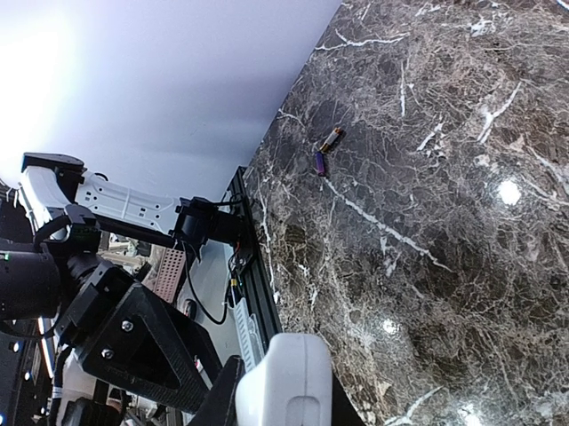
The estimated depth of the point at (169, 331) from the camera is 15.0 centimeters.
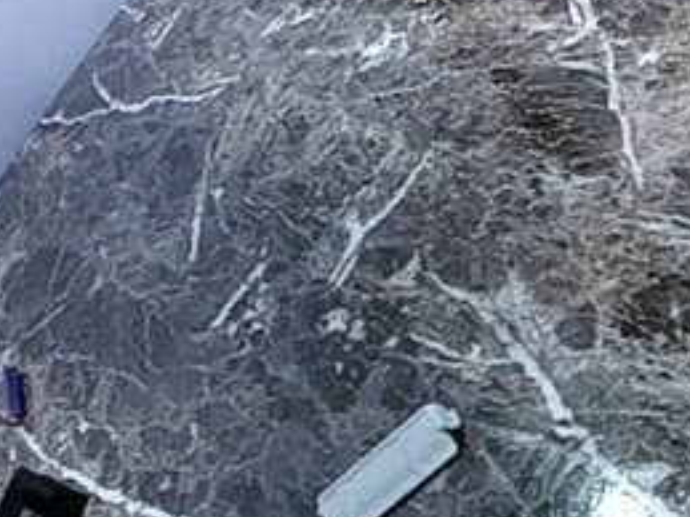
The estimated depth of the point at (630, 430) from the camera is 25.6 centimeters.
